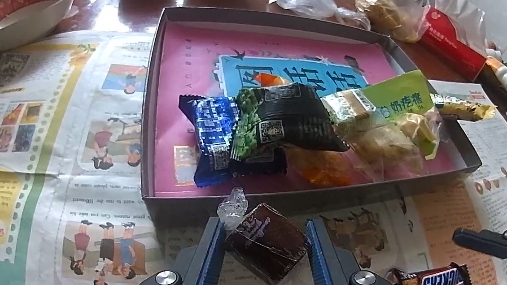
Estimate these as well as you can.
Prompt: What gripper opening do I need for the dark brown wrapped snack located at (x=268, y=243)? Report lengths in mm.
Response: 28 mm

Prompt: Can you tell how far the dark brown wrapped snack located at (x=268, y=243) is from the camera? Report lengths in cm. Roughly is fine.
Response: Roughly 11 cm from the viewpoint.

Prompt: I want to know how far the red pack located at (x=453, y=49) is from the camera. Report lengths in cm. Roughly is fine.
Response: That's 45 cm.

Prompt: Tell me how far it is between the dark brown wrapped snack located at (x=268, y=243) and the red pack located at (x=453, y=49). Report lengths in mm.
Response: 579 mm or so.

